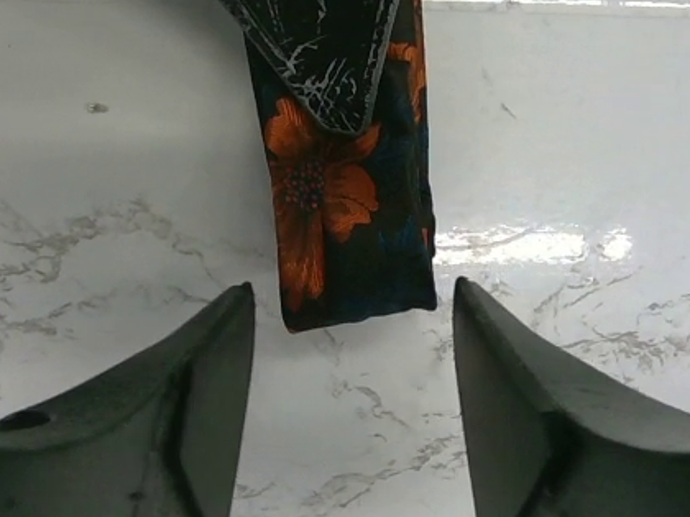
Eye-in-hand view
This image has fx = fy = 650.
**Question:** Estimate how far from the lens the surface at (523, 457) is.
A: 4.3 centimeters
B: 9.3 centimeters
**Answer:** B

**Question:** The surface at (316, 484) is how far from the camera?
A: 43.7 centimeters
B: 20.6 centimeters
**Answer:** B

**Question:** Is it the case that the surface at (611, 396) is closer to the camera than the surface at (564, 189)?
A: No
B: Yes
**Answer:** B

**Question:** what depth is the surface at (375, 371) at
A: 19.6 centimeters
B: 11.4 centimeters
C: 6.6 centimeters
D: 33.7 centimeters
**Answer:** A

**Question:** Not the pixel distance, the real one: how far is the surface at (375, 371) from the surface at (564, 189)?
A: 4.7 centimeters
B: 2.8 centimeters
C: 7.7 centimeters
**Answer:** C

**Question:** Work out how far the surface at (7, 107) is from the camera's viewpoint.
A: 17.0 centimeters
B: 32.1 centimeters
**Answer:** A

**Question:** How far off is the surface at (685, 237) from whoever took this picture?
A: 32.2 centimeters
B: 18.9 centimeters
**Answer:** B

